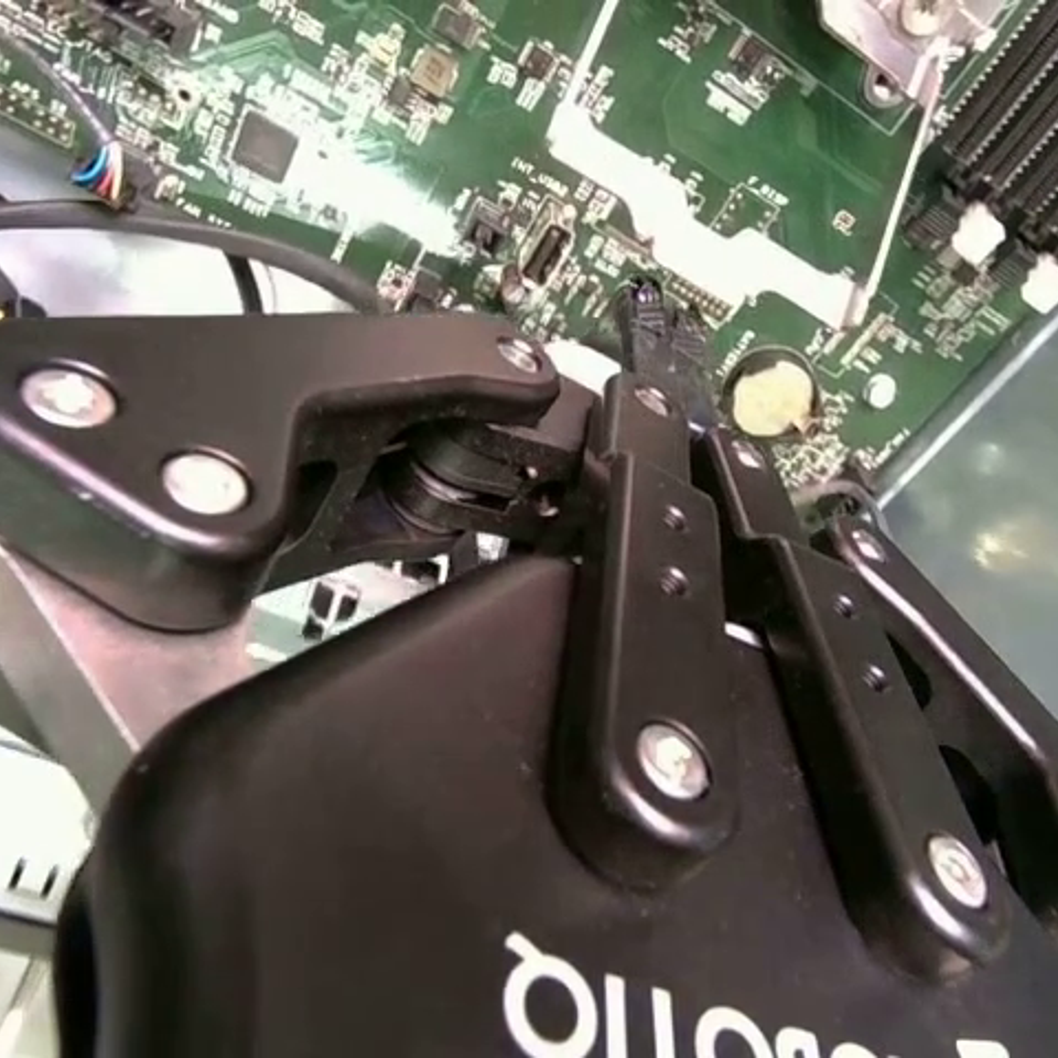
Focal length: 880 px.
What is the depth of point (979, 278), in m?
0.20
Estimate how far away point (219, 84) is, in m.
0.17
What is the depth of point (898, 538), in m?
0.21
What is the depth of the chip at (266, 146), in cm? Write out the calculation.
Physical span: about 1.1 cm
Opposite edges: (236, 134), (291, 156)
Span in pixels = sqrt((291 - 236)^2 + (156 - 134)^2) = 59 px
Distance = focal length * physical span / span in pixels = 880 * 1.1 / 59 = 16.4 cm
